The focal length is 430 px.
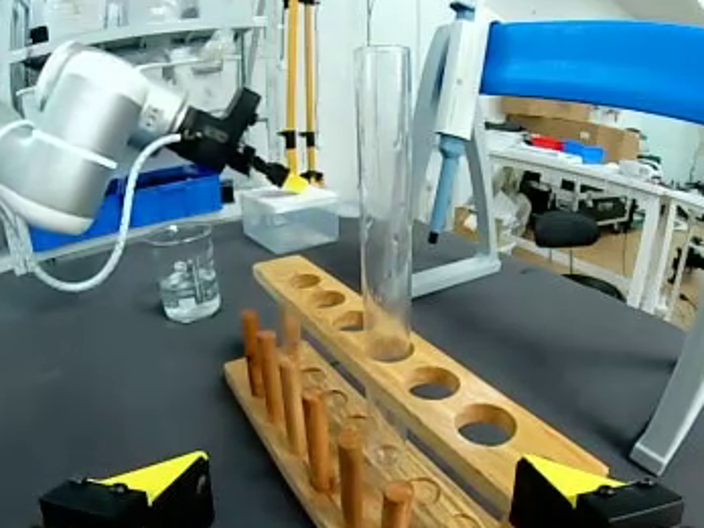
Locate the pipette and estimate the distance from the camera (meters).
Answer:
[453,82], 0.308 meters

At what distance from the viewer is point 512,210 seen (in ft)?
9.25

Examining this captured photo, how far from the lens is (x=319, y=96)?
2432mm

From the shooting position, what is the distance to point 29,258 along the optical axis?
128.7 cm

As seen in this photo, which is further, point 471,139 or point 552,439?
point 471,139

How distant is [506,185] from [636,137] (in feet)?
4.40

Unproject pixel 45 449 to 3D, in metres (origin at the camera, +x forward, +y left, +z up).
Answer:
(0.219, 0.215, -0.121)

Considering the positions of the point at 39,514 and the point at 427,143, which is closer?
the point at 39,514

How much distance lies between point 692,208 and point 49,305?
189.4 cm

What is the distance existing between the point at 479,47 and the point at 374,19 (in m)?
2.57

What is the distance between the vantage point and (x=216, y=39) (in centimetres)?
145.6

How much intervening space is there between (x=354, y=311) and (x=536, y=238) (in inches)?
54.92

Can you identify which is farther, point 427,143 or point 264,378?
point 427,143

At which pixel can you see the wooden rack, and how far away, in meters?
(408,453), 0.214 meters

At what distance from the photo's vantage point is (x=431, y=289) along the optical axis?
435 millimetres

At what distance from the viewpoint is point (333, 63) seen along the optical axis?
241.2 centimetres

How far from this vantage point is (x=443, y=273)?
17.77 inches

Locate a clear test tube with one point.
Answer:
(384, 200)

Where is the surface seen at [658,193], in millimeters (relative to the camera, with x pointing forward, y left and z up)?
(1358, -1196, 312)

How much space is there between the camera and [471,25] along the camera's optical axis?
0.30 m
